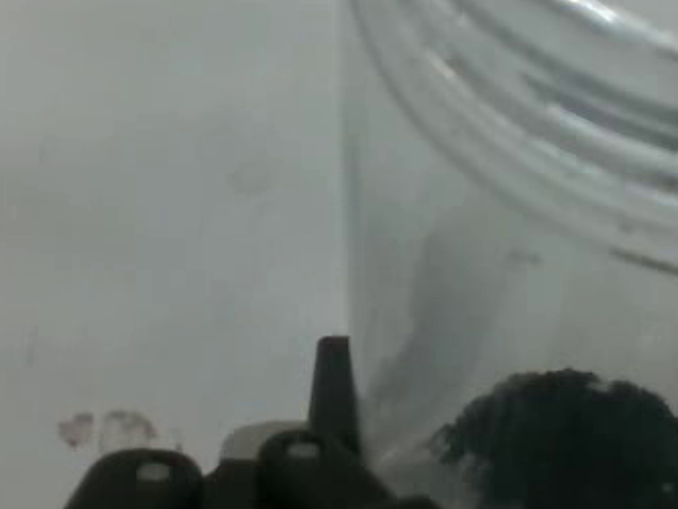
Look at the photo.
Is the surface at <49, 426> further away from the camera than the surface at <182, 7>?
Answer: Nope
depth of the surface at <239, 180>
In centimetres, please. A rough figure will do. Tell me briefly.
Answer: Around 30 centimeters.
Determine whether the surface at <294, 31> or the surface at <218, 442> is closer to the camera. Answer in a sentence.
Answer: The closer one is the surface at <218, 442>.
Tell me how far into the scene the surface at <13, 507> sits, measured from the camera. In centimetres, please. A rough figure will do. Tell me briefly.
Answer: Maybe 26 centimeters.
Quick one: depth of the surface at <204, 373>, in centimetres? A rough figure will do. Tell me briefly.
Answer: Around 27 centimeters.
What is the true 3D distance from the surface at <13, 507> to the surface at <218, 442>, in centimetres? A rough figure will do. Tell me briefly.
Answer: About 4 centimeters, straight-line.
